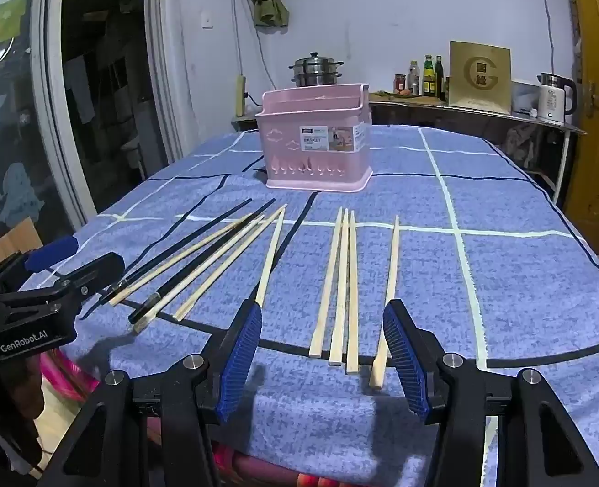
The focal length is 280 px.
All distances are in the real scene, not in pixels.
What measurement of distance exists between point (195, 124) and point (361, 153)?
1161 mm

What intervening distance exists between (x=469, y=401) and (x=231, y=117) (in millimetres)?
1604

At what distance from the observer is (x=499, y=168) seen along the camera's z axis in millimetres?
375

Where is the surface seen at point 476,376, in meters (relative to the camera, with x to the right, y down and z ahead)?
(0.050, 0.039, 0.063)

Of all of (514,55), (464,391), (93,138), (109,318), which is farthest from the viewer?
(93,138)

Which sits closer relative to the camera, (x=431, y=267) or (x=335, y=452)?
(x=335, y=452)

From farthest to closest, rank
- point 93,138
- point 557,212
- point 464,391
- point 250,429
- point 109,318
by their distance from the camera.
point 93,138 > point 557,212 > point 109,318 > point 250,429 > point 464,391

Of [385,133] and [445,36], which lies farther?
[445,36]

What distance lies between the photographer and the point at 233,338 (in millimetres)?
90

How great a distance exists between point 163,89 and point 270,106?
113.3cm

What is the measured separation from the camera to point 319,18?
1345mm

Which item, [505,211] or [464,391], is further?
[505,211]

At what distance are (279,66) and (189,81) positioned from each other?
0.772m

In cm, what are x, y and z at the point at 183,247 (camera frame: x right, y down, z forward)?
(-13.0, 0.5, 29.6)

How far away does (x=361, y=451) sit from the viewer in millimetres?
102

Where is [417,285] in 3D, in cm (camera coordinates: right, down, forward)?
(9.1, 3.3, 20.2)

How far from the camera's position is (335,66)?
1282 millimetres

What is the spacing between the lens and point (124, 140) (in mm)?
2693

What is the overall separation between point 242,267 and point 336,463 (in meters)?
0.186

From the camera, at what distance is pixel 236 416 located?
11.7 centimetres

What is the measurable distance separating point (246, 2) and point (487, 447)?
200.7cm

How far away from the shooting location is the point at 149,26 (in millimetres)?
954

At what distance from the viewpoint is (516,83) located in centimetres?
89.9
